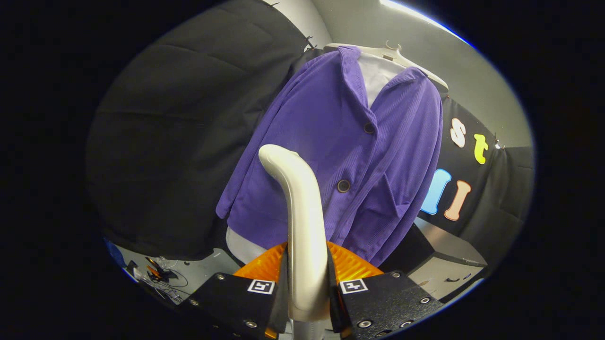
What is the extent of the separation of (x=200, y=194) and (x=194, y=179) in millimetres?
104

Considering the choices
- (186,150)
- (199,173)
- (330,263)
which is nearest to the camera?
(330,263)

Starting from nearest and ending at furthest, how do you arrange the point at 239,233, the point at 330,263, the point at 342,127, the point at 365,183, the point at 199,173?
the point at 330,263
the point at 365,183
the point at 342,127
the point at 239,233
the point at 199,173

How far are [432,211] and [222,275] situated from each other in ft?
3.24

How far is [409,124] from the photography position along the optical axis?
21.8 centimetres

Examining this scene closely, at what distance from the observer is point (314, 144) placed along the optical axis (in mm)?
261

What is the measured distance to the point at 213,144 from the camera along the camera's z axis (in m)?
0.64

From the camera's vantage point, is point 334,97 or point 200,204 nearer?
point 334,97

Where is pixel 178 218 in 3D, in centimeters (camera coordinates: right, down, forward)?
(-67.1, 25.6, 57.0)

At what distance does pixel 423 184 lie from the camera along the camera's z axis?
240mm

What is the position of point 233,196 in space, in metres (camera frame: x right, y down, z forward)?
(-0.163, 0.051, 0.311)

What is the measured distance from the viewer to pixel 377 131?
0.708ft

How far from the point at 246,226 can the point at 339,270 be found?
0.843 feet

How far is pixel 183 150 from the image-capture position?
20.92 inches

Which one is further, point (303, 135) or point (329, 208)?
point (303, 135)

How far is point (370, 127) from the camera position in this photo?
0.22 meters

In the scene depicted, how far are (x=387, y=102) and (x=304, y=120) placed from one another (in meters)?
0.17

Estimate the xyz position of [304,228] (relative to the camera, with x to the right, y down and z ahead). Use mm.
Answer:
(-2, 47, 114)

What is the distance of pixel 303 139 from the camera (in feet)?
0.88

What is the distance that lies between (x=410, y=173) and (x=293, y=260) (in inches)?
9.62

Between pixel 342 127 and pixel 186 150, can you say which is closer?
pixel 342 127

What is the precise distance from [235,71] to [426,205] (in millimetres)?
1296

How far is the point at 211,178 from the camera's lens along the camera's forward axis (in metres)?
0.69
